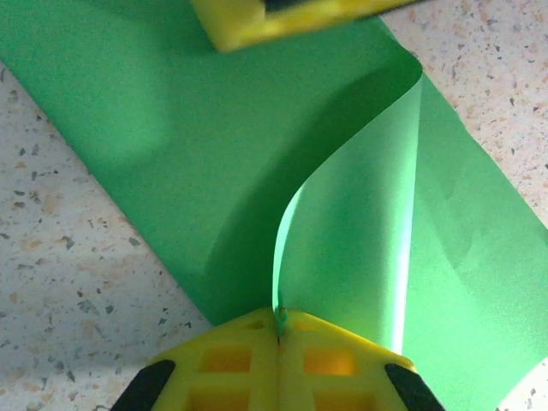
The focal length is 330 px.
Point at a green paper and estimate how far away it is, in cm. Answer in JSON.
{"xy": [202, 140], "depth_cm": 9.5}
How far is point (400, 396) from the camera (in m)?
0.055
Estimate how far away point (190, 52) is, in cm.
9.6
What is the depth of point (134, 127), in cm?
9.3
